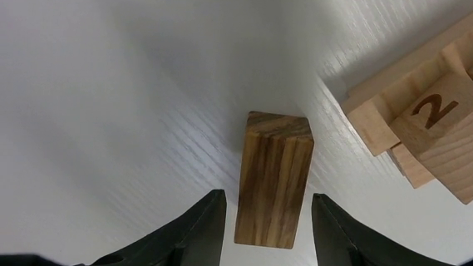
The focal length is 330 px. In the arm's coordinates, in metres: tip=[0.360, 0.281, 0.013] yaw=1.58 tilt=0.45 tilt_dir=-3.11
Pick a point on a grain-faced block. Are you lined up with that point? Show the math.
Grain-faced block: at (278, 142)
Spot straight below the gripper: (265, 200)
Gap right in the image ≈ 0.005 m
Gap up in the image ≈ 0.028 m
Image right, in the arm's axes = (cos(yaw), sin(yaw)) = (cos(1.58), sin(1.58)) = (-0.009, 1.000)
Image up, in the arm's axes = (-sin(yaw), cos(yaw)) = (-1.000, -0.009)
Move = gap right × image right + gap up × image up = 0.005 × (-0.009, 1.000) + 0.028 × (-1.000, -0.009) = (-0.028, 0.005) m
Goal = tip + move = (0.360, 0.281) + (-0.028, 0.005) = (0.332, 0.286) m
Distance to move = √((-0.028)² + 0.005²) = 0.028 m
Lined up (within 0.02 m)? 0.028 ≥ 0.02, so no
